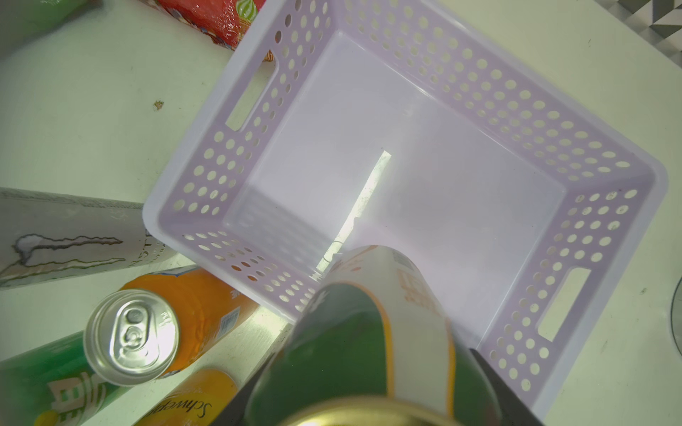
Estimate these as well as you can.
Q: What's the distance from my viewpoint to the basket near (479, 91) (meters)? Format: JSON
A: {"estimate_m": 0.224}
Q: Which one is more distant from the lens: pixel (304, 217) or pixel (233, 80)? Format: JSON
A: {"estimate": "pixel (304, 217)"}
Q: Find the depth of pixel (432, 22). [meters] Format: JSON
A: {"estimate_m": 0.190}
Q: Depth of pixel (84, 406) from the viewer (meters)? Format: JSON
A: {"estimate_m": 0.173}
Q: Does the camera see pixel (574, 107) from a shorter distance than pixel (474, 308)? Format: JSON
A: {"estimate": true}
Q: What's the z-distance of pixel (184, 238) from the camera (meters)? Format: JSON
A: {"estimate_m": 0.185}
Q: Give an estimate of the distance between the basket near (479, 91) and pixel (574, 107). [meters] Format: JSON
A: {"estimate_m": 0.073}
